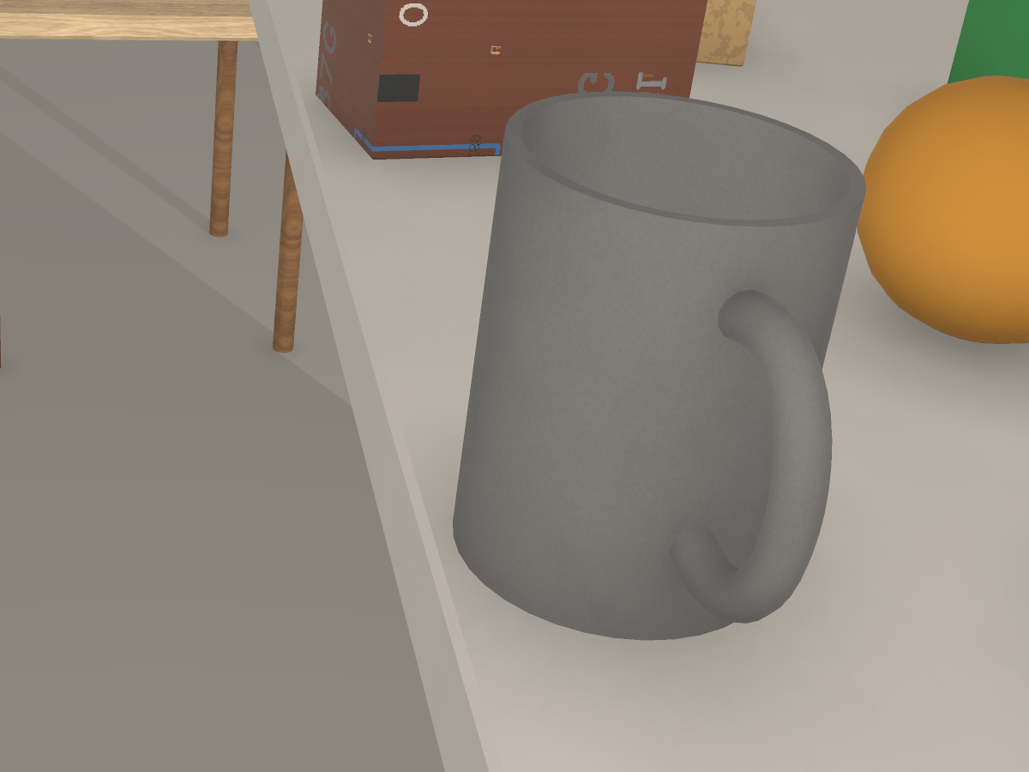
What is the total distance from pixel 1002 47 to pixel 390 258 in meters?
0.29

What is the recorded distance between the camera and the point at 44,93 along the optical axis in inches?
117.45

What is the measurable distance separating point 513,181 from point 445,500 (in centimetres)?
8.9

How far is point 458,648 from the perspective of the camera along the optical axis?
1.076 ft

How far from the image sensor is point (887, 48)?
761mm

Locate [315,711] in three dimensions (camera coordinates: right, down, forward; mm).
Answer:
(-191, 313, 1597)

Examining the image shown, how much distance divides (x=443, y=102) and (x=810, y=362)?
0.29m

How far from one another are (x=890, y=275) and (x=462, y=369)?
0.424 ft

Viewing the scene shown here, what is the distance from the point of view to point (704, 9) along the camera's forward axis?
1.886 ft

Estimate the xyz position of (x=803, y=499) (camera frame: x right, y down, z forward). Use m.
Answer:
(0.049, 0.019, 0.281)

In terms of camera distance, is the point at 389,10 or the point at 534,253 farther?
the point at 389,10

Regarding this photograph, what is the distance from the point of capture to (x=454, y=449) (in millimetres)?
393

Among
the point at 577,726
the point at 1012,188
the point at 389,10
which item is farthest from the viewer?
the point at 389,10

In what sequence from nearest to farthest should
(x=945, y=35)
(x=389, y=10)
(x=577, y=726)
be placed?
(x=577, y=726) → (x=389, y=10) → (x=945, y=35)

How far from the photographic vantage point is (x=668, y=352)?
1.001 feet

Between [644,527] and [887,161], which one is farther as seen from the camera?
[887,161]

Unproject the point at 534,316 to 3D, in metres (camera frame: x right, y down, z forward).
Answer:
(0.004, -0.013, 0.315)

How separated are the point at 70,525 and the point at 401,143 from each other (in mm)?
1360

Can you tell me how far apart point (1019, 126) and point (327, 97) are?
24.8cm

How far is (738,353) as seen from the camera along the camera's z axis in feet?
1.01

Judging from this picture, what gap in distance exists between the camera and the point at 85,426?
2000 millimetres

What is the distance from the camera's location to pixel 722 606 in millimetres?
306

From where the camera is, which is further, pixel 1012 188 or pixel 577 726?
pixel 1012 188
